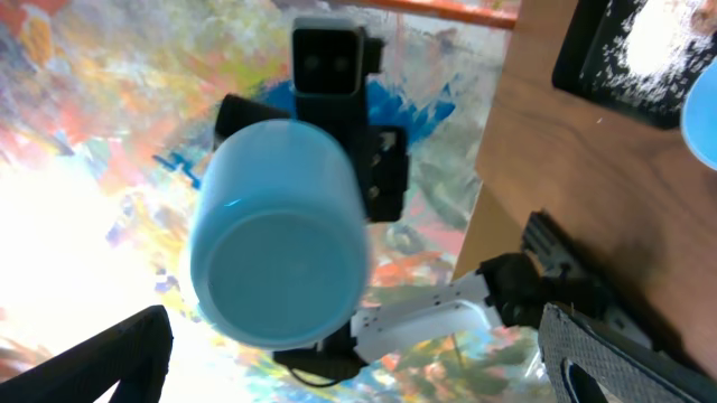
To bring the jaws onto the pale blue bowl at (700, 104) vertically in the wrist view, the gripper should travel 1.5 centimetres up.
Lining my fingers up with the pale blue bowl at (700, 104) takes a sideways move of 30.5 centimetres to the right.
For the fingertips to be even with the pale blue bowl at (700, 104), the arm must advance 25.6 centimetres.
